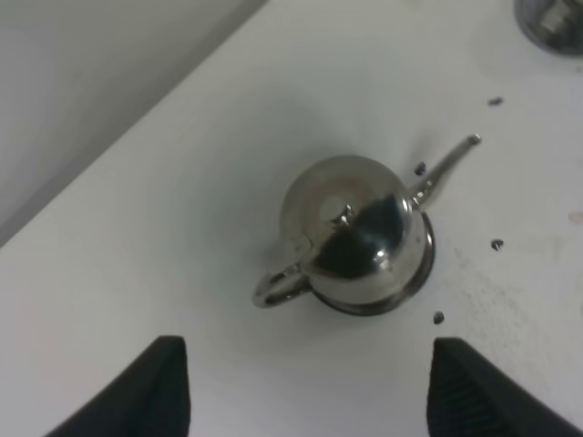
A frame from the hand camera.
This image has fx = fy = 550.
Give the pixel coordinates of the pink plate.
can't see any pink plate

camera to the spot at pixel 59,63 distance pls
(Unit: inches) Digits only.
16.8

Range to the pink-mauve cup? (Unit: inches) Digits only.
no pink-mauve cup visible

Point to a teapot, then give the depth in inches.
355,232, 11.4 inches

